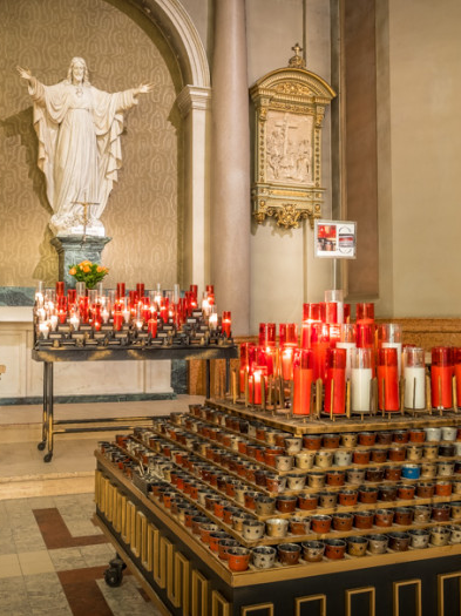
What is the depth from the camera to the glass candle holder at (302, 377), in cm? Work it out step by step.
Edges: (303, 348), (302, 415)
Physical size across the view ≈ 26.3 cm
Size in the image = √((303 − 302)² + (415 − 348)²) = 67 px
Focal length ≈ 620 px
Distance from the camera = focal length × physical size ÷ size in the image = 620 × 26.3 ÷ 67 = 243.4 cm
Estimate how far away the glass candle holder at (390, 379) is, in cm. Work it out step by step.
Edges: (387, 346), (389, 412)
Physical size across the view ≈ 26.8 cm
Size in the image = √((389 − 387)² + (412 − 346)²) = 66 px
Distance from the camera = focal length × physical size ÷ size in the image = 620 × 26.8 ÷ 66 = 251.8 cm
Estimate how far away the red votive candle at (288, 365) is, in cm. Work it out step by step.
Edges: (288, 345), (285, 380)
Physical size across the view ≈ 14.4 cm
Size in the image = √((288 − 285)² + (380 − 345)²) = 35 px
Distance from the camera = focal length × physical size ÷ size in the image = 620 × 14.4 ÷ 35 = 255.1 cm
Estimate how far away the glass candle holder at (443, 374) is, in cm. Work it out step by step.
Edges: (442, 346), (441, 410)
Physical size across the view ≈ 26.8 cm
Size in the image = √((442 − 441)² + (410 − 346)²) = 64 px
Distance from the camera = focal length × physical size ÷ size in the image = 620 × 26.8 ÷ 64 = 259.6 cm
